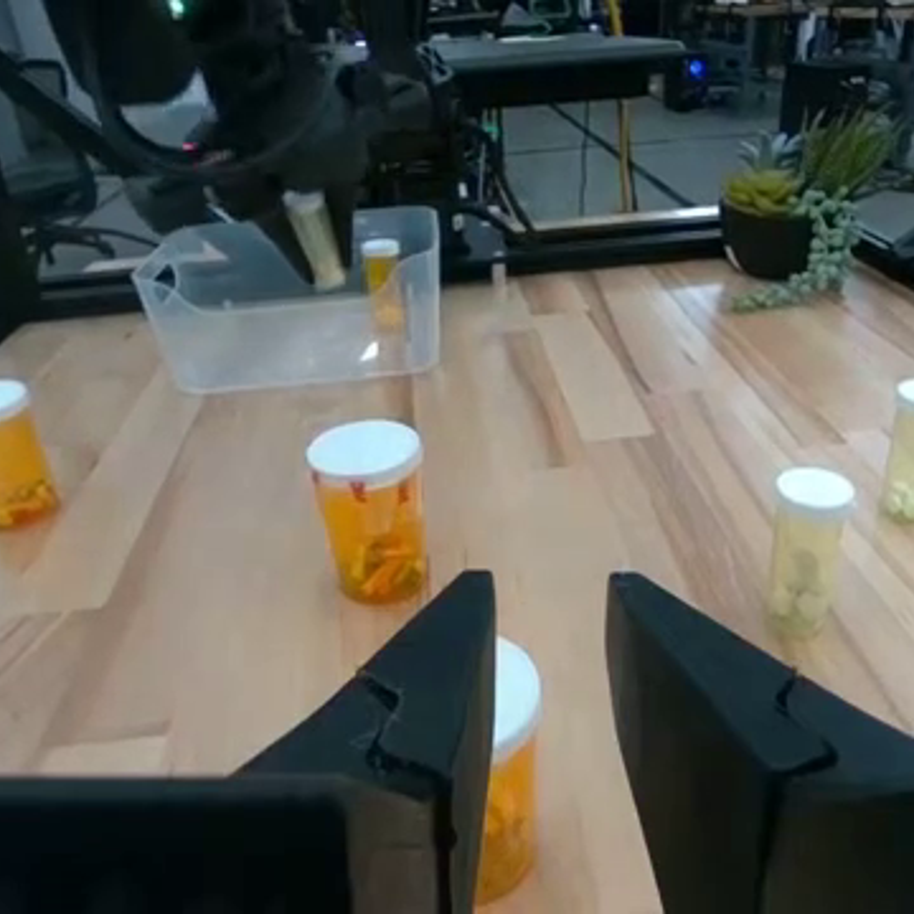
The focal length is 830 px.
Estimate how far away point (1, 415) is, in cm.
39.0
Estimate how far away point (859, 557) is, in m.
0.357
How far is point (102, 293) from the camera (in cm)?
70.0
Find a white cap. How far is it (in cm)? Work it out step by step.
Pixel: (366, 453)
Endpoints: (308, 453), (420, 453)
Span in pixels = 420 − 308 = 112 px
Real span ≈ 4.5 cm
Depth = focal length × real span ÷ span in pixels = 830 × 4.5 ÷ 112 = 33.3 cm
